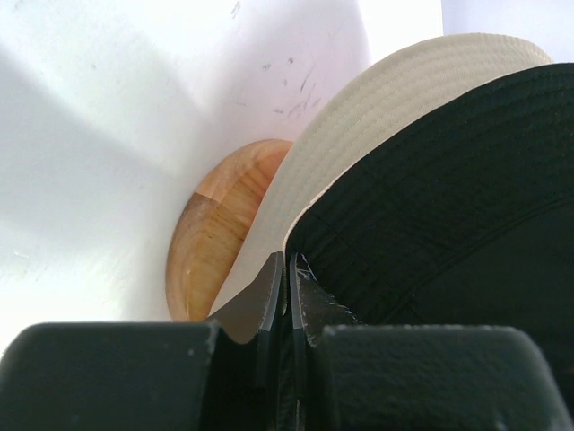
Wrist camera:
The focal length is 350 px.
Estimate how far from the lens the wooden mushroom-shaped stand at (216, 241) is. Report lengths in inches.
around 7.3 in
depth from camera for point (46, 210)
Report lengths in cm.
around 14.0 cm
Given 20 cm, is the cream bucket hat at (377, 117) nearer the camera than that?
yep
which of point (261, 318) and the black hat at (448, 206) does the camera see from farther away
the black hat at (448, 206)
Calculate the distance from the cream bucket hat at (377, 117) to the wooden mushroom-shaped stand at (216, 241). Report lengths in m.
around 0.100 m
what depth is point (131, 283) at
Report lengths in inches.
around 7.0 in
